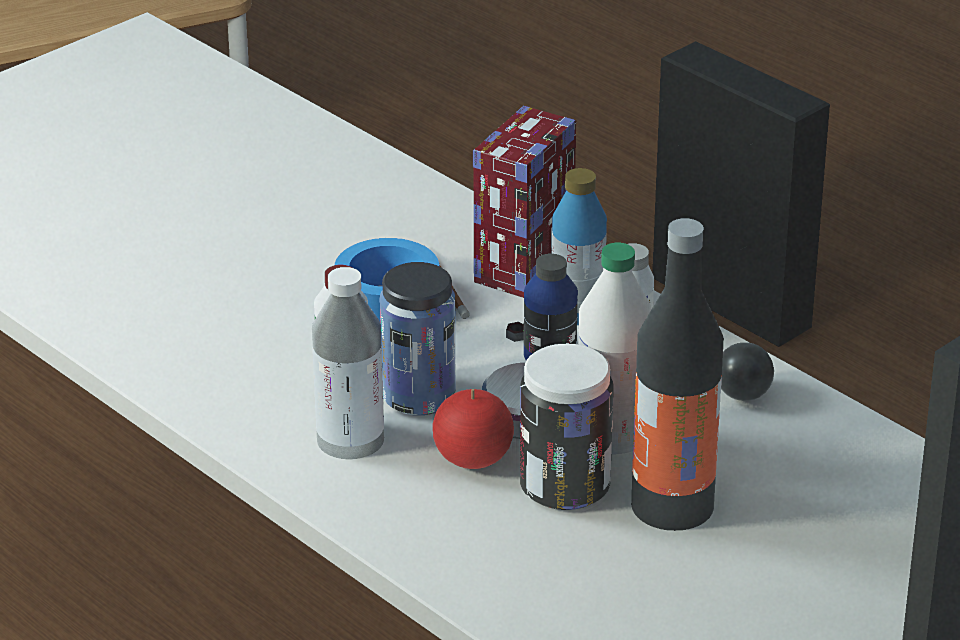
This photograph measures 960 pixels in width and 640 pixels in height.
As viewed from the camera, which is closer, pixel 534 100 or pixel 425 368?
pixel 425 368

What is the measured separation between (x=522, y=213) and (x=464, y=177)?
1.759m

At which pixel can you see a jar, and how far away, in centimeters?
(418,337), 251.0 centimeters

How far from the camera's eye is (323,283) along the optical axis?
2.760 m

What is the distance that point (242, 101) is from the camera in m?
3.075

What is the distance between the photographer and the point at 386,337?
2.529 metres

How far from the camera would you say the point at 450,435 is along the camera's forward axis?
2461mm

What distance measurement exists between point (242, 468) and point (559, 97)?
2246 mm

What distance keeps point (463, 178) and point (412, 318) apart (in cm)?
194.6

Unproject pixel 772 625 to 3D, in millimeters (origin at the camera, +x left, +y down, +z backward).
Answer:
(-253, 265, -2314)

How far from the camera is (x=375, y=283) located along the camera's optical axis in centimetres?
275.4

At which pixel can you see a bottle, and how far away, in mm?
[677,394], 2337 mm

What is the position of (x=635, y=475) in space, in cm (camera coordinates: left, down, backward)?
(-14.1, 14.1, -241.9)

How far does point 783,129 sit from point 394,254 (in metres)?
1.222

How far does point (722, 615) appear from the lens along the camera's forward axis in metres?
2.325

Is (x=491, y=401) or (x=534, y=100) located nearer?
(x=491, y=401)

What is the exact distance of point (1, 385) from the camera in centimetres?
394.6

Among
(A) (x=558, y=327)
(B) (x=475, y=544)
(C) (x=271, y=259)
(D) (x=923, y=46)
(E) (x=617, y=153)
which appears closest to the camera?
(B) (x=475, y=544)

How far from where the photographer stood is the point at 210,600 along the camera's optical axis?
11.617ft
